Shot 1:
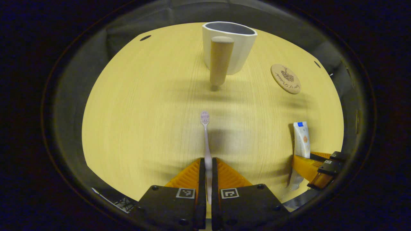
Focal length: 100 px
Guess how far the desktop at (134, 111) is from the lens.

Approximately 15.7 centimetres.

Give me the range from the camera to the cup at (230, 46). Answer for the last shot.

Approximately 7.2 centimetres.

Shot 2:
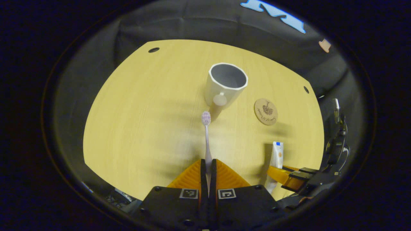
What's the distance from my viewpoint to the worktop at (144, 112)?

Approximately 23.3 centimetres.

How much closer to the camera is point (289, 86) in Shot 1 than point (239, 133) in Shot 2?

8.5 centimetres.

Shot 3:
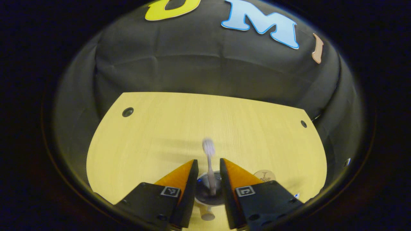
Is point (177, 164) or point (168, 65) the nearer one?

Point (177, 164).

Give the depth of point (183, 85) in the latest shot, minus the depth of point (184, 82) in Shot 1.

30.2 centimetres.

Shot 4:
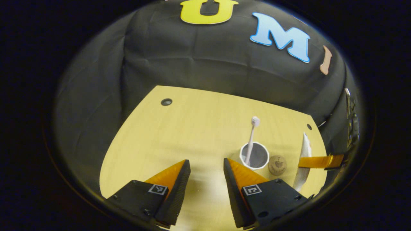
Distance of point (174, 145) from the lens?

Approximately 31.4 centimetres.

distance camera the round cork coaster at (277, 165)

Approximately 27.2 centimetres.

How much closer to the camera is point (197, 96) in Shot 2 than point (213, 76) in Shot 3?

17.2 centimetres.

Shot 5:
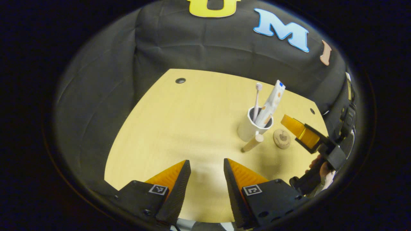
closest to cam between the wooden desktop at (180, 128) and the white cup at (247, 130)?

The white cup.

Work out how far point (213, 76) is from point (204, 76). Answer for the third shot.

Approximately 3.9 centimetres.

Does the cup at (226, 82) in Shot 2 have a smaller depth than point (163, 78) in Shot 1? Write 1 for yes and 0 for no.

0

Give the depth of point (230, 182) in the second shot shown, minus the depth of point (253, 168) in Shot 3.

-12.5 centimetres.

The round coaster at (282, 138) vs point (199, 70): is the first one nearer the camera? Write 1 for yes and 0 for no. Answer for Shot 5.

1

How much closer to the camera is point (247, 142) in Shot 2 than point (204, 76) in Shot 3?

21.2 centimetres.

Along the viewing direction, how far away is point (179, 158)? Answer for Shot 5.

Approximately 27.0 centimetres.

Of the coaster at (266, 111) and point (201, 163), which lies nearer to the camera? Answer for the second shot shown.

Point (201, 163).

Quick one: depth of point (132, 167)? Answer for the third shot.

Approximately 17.9 centimetres.

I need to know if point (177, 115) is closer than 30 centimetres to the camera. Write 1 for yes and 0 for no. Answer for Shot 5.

0

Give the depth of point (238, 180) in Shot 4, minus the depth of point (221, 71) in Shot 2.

-12.4 centimetres.

